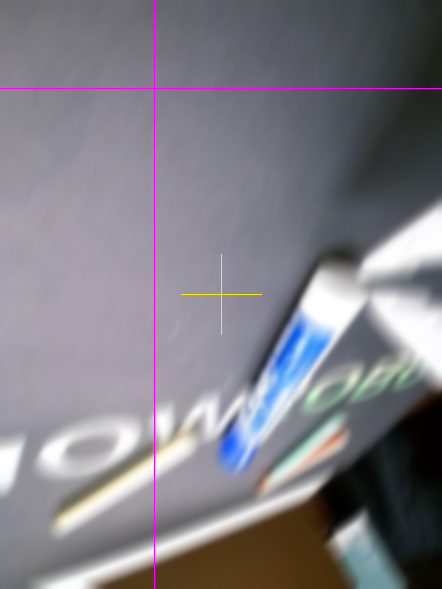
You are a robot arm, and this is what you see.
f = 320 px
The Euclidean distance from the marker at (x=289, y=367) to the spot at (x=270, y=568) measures 46 centimeters.
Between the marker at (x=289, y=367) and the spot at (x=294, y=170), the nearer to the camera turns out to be the spot at (x=294, y=170).
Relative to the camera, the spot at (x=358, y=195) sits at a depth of 10 centimeters.
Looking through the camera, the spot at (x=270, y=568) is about 43 centimeters away.
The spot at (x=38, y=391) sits 10 centimeters from the camera.
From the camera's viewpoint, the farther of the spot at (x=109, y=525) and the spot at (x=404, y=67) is the spot at (x=109, y=525).
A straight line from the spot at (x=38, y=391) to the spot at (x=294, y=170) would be 10 centimeters long.
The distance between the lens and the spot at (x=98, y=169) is 6 centimeters.
